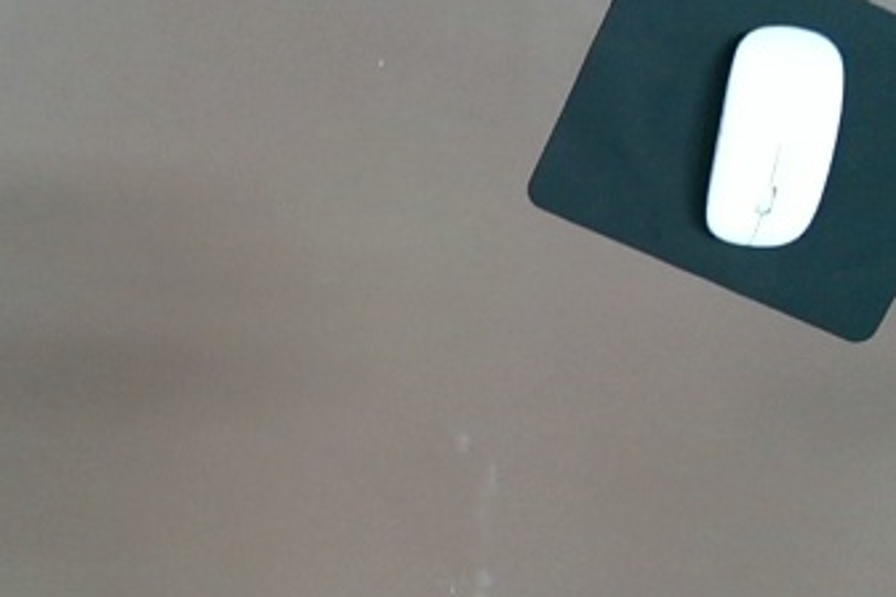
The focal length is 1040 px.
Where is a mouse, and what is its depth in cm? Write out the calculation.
Location: (774, 139)
Edge pixels: (756, 246), (797, 28)
Span in the image = √((797 − 756)² + (246 − 28)²) = 222 px
Physical span ≈ 11.3 cm
Distance = focal length × physical span ÷ span in the image = 1040 × 11.3 ÷ 222 = 52.9 cm
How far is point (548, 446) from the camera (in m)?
0.584
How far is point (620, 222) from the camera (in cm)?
55.4
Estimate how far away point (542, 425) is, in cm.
58.1
